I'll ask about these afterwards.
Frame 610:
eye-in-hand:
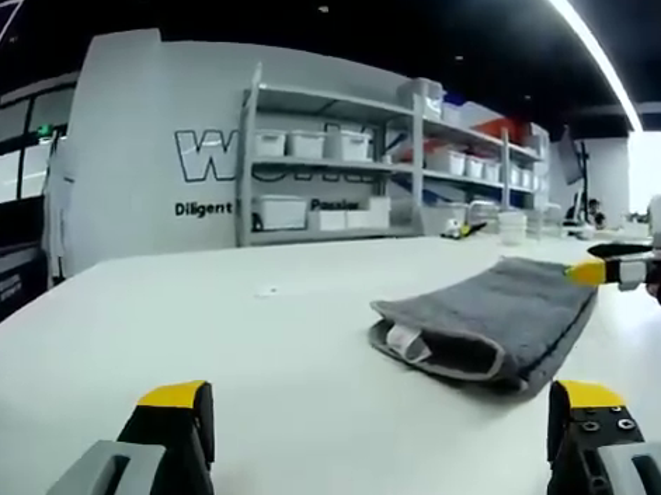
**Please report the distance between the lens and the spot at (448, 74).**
Depth: 301.0 cm.

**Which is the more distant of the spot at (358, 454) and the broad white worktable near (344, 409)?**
It would be the broad white worktable near (344, 409).

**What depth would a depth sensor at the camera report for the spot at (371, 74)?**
About 296.4 cm.

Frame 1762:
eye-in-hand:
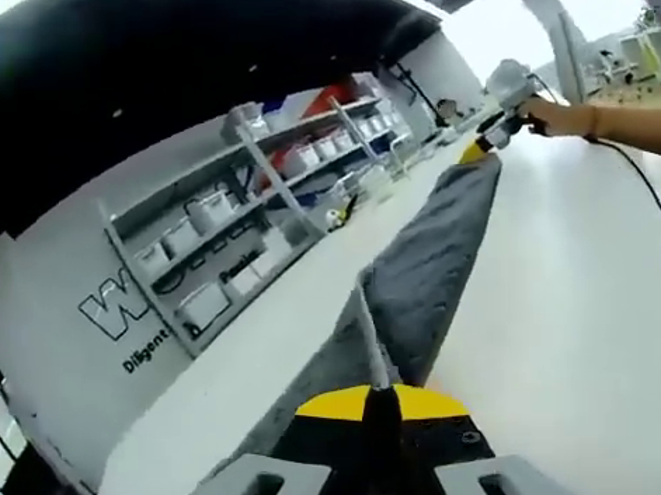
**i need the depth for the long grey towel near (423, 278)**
29.5 cm from the camera.

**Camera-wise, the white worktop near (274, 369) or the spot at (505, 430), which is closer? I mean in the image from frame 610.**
The spot at (505, 430), I think.

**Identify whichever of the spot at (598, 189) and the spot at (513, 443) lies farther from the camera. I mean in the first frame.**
the spot at (598, 189)

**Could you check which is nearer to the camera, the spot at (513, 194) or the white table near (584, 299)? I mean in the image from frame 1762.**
The white table near (584, 299) is closer to the camera.

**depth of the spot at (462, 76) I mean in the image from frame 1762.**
Looks like 496.9 cm.

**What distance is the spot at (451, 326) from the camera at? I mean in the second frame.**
The spot at (451, 326) sits about 20.9 cm away.

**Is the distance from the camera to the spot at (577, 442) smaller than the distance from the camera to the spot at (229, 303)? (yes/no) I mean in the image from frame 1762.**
yes

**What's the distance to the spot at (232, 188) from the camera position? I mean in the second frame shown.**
The spot at (232, 188) sits about 309.7 cm away.

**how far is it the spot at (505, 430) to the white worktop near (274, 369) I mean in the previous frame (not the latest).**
Looks like 17.4 cm.

